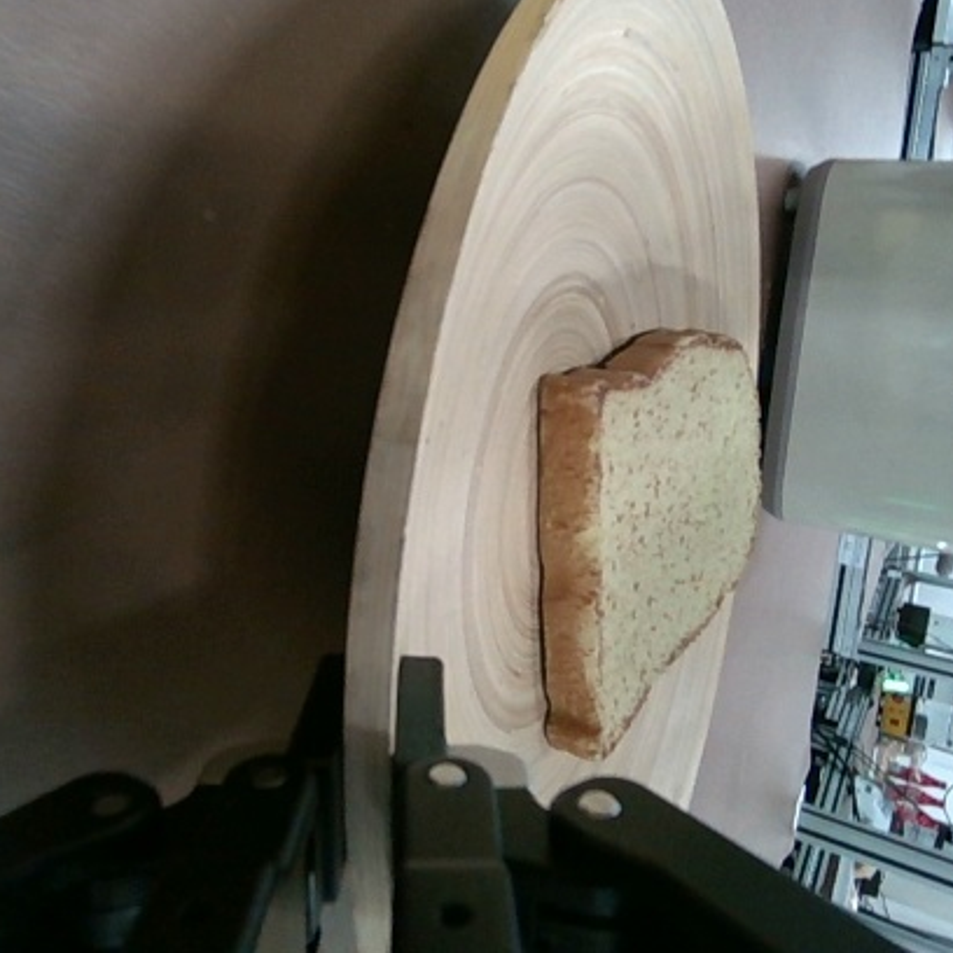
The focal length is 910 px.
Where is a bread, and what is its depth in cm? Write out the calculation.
Location: (650, 522)
Edge pixels: (647, 332), (647, 697)
Apparent span = 697 - 332 = 365 px
Physical span ≈ 11.1 cm
Depth = focal length * physical span / apparent span = 910 * 11.1 / 365 = 27.7 cm
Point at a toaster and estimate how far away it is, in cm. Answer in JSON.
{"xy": [944, 356], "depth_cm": 52.9}
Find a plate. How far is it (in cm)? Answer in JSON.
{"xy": [594, 253], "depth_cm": 24.8}
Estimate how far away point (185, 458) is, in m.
0.161
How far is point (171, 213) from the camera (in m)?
0.150
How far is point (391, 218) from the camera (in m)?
0.206
